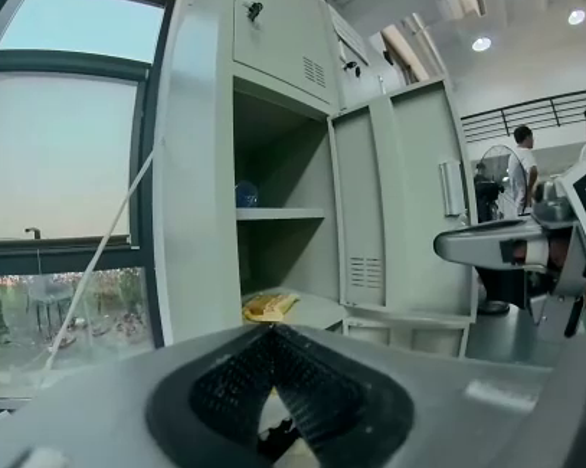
Query: Is the spot at [408, 272] or is the spot at [249, 74] the farther one from the camera?
Result: spot at [408, 272]
Query: Compute the depth of the packet in camera coordinates. Report lengths in centimetres.
Result: 40.6
Query: How much distance separates the camera from the spot at [470, 208], in centimetres?
Result: 29.4
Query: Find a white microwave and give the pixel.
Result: can't see any white microwave
